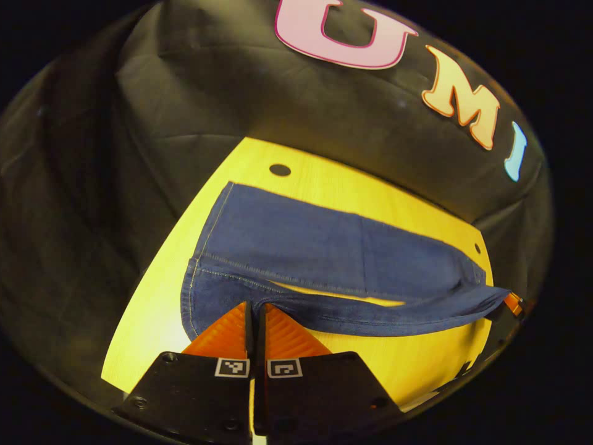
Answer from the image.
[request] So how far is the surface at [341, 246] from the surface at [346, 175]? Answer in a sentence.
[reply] The direct distance between the surface at [341, 246] and the surface at [346, 175] works out to 251 mm.
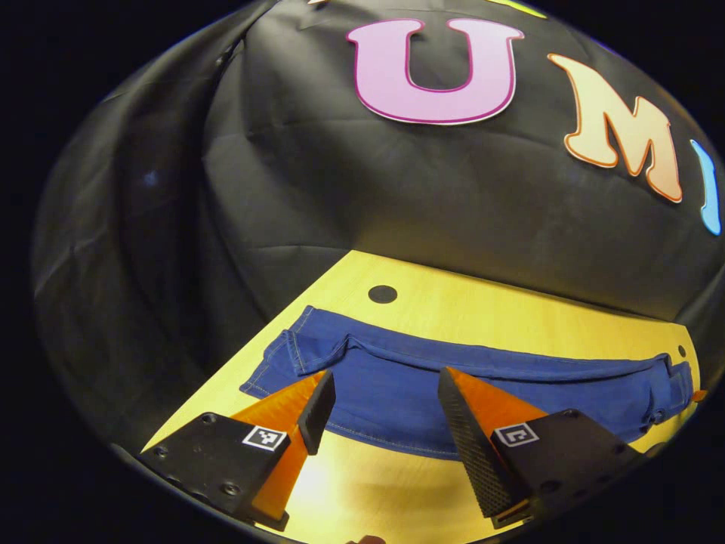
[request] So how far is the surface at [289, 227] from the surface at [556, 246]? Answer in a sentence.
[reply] The direct distance between the surface at [289, 227] and the surface at [556, 246] works out to 616 mm.
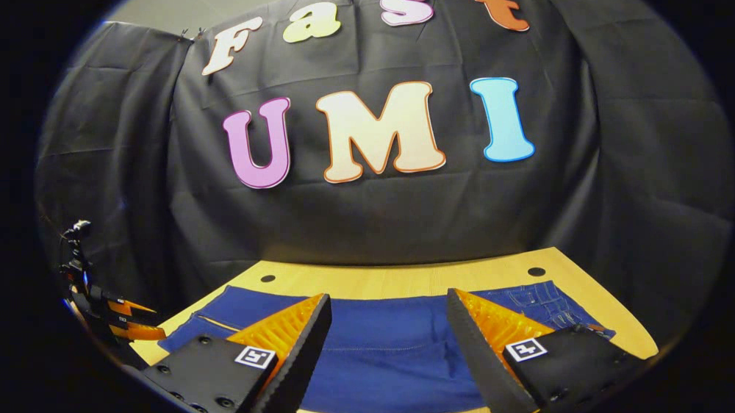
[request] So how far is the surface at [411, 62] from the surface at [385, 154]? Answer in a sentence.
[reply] The direct distance between the surface at [411, 62] and the surface at [385, 154] works out to 345 mm.
